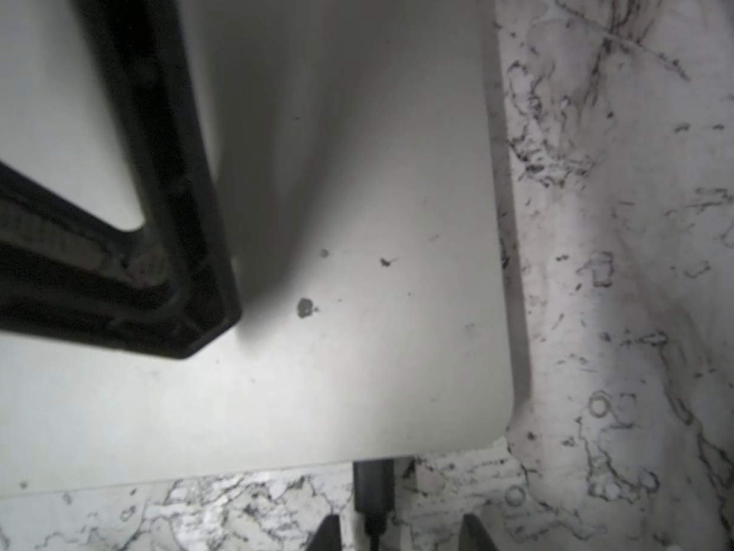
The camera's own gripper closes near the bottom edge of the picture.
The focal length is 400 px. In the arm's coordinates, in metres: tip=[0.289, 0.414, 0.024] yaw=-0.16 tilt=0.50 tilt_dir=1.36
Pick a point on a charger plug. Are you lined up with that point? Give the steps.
Charger plug: pixel (374, 487)
Going straight down, the gripper lands at: (404, 518)
Gap right in the image ≈ -0.007 m
Gap up in the image ≈ 0.011 m
Image right, in the arm's axes = (cos(yaw), sin(yaw)) = (cos(-0.16), sin(-0.16)) = (0.987, -0.159)
Image up, in the arm's axes = (-sin(yaw), cos(yaw)) = (0.159, 0.987)
Move = gap right × image right + gap up × image up = -0.007 × (0.987, -0.159) + 0.011 × (0.159, 0.987) = (-0.005, 0.012) m
Target = tip + move = (0.289, 0.414) + (-0.005, 0.012) = (0.284, 0.426) m
Distance to move = √((-0.005)² + 0.012²) = 0.013 m
Lined up (within 0.02 m)? 0.013 < 0.02, so yes
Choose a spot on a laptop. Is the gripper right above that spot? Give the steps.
Laptop: pixel (339, 350)
Going straight down, the gripper lands at: (404, 518)
Gap right in the image ≈ -0.016 m
Gap up in the image ≈ 0.042 m
Image right, in the arm's axes = (cos(yaw), sin(yaw)) = (cos(-0.16), sin(-0.16)) = (0.987, -0.159)
Image up, in the arm's axes = (-sin(yaw), cos(yaw)) = (0.159, 0.987)
Move = gap right × image right + gap up × image up = -0.016 × (0.987, -0.159) + 0.042 × (0.159, 0.987) = (-0.009, 0.044) m
Target = tip + move = (0.289, 0.414) + (-0.009, 0.044) = (0.280, 0.458) m
Distance to move = √((-0.009)² + 0.044²) = 0.045 m
Lined up (within 0.02 m)? 0.045 ≥ 0.02, so no
